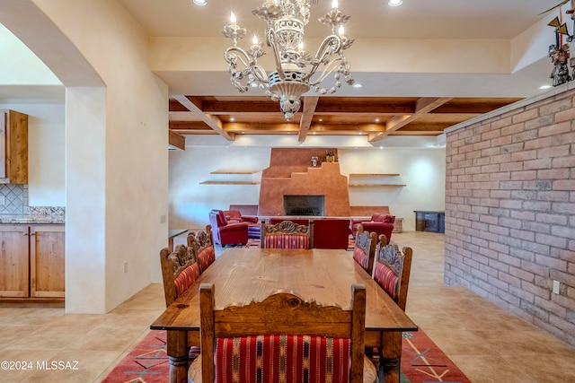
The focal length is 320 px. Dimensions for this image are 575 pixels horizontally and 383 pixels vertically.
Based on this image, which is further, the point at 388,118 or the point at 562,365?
the point at 388,118

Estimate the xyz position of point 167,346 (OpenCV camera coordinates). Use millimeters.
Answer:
(-493, 639, 1320)

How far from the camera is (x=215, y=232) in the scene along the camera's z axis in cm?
728

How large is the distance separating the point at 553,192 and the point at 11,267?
5.12 m

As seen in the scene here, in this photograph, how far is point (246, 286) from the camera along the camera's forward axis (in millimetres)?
1737

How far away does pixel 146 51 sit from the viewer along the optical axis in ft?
11.8

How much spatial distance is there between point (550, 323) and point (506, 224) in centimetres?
99

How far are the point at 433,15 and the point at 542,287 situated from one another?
2.71 metres

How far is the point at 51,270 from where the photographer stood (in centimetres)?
320

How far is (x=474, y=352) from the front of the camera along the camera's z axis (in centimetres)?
244

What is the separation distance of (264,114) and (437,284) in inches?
160

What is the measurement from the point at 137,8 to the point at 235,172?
728 centimetres

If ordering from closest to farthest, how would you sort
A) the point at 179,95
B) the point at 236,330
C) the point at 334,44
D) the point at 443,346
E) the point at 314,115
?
1. the point at 236,330
2. the point at 334,44
3. the point at 443,346
4. the point at 179,95
5. the point at 314,115

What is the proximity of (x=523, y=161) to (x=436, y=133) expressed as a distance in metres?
5.54

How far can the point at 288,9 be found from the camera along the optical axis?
220 cm

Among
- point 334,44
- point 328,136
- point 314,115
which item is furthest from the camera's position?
point 328,136

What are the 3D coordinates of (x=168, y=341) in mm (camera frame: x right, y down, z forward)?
(-489, 616, 1317)

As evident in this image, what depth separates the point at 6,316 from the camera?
301cm

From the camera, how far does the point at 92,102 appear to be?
2.92m

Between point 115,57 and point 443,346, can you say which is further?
point 115,57

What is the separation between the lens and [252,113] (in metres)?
5.77

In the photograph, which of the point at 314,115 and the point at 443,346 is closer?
the point at 443,346

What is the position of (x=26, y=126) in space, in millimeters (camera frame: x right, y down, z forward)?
(-3161, -794, 3889)
